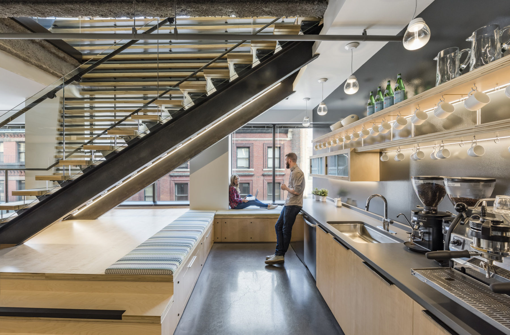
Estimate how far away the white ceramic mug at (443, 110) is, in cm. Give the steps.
Endpoints: (448, 102), (439, 118)
Physical size ≈ 11.5 cm
Apparent size = sqrt((448 - 439)^2 + (118 - 102)^2) = 18 px
Focal length ≈ 230 px
Distance from the camera = focal length * physical size / apparent size = 230 * 11.5 / 18 = 146.9 cm
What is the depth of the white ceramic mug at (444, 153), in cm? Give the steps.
Endpoints: (435, 154), (450, 154)
Physical size ≈ 10.8 cm
Apparent size = 450 - 435 = 15 px
Distance from the camera = focal length * physical size / apparent size = 230 * 10.8 / 15 = 165.6 cm
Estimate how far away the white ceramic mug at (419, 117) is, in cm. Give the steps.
Endpoints: (423, 111), (414, 124)
Physical size ≈ 11.6 cm
Apparent size = sqrt((423 - 414)^2 + (124 - 111)^2) = 16 px
Distance from the camera = focal length * physical size / apparent size = 230 * 11.6 / 16 = 166.8 cm
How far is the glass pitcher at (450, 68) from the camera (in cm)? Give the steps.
Endpoints: (470, 49), (435, 85)
Physical size ≈ 33.7 cm
Apparent size = sqrt((470 - 435)^2 + (85 - 49)^2) = 50 px
Distance from the camera = focal length * physical size / apparent size = 230 * 33.7 / 50 = 155.0 cm
